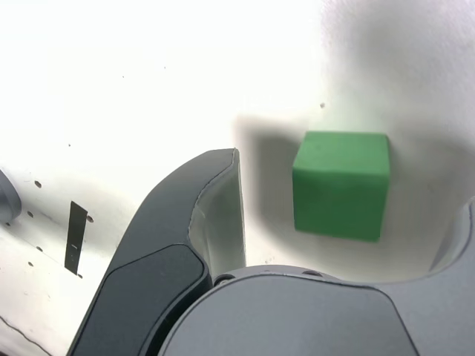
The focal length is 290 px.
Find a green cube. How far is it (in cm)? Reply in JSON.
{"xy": [340, 170], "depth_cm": 12.4}
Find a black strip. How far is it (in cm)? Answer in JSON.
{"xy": [78, 215], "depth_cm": 29.8}
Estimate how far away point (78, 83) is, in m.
0.203
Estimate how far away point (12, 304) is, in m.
0.572
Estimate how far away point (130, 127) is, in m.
0.207
